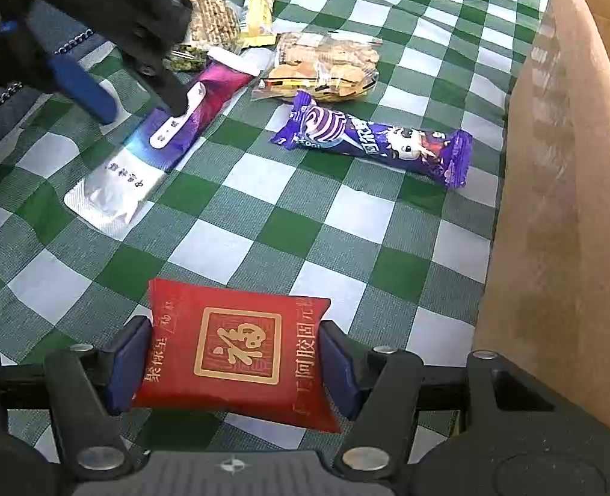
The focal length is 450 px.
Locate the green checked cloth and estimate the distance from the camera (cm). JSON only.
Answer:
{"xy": [215, 241], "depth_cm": 23.3}

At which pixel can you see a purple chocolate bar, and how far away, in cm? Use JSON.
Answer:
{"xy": [371, 138], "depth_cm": 26.1}

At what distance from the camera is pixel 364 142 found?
26.3 cm

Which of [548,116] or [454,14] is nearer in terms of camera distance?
[548,116]

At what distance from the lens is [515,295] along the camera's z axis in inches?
7.08

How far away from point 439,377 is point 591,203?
0.09 meters

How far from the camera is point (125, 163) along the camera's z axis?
24.6 centimetres

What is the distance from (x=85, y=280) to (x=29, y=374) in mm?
143

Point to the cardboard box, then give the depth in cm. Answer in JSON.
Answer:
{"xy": [582, 192], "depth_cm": 13.4}

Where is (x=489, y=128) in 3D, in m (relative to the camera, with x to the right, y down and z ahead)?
(0.142, -0.086, 0.311)

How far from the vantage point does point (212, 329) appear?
0.436 feet

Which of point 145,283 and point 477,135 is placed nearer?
point 145,283

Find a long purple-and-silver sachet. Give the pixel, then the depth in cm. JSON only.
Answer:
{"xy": [166, 138], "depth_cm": 25.4}

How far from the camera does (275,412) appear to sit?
0.12 metres

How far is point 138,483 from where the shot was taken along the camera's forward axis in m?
0.05

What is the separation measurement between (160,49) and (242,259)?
111 millimetres

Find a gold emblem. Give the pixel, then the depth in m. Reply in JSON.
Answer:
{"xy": [239, 355], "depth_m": 0.128}

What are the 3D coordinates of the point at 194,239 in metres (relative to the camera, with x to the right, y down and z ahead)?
(-0.058, -0.004, 0.232)

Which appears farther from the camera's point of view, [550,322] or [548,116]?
[548,116]

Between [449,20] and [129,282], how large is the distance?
1.295ft

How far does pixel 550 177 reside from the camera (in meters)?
0.18

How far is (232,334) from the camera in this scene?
132mm
